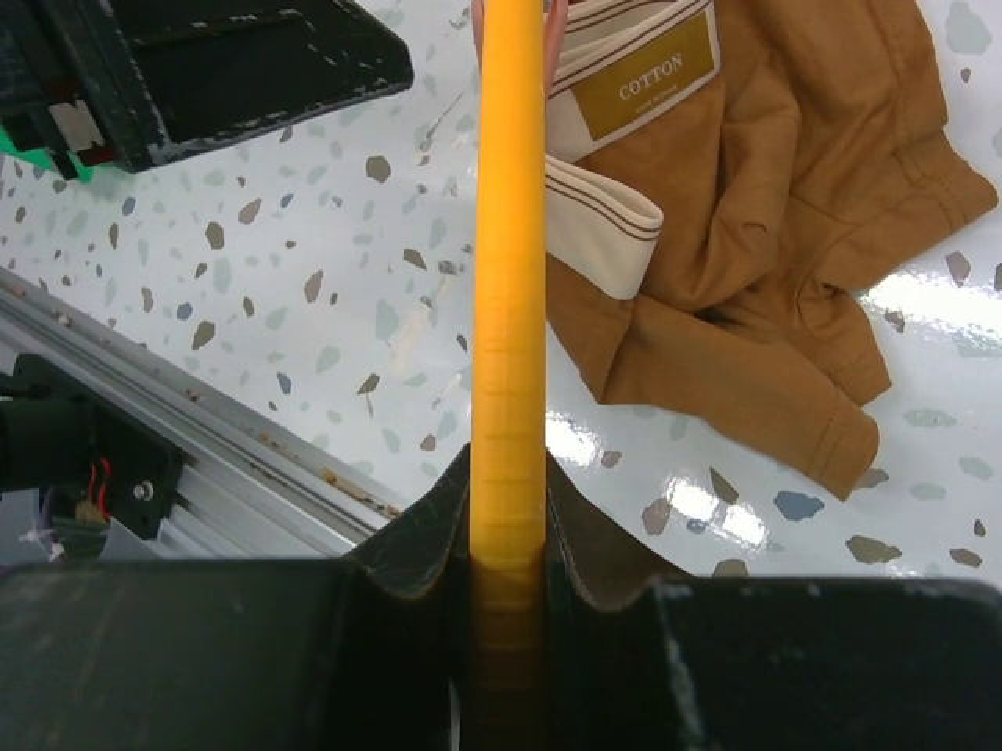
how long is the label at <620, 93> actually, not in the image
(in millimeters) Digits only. 58
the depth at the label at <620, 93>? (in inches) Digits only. 9.5
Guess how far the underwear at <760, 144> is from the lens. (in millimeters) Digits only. 245
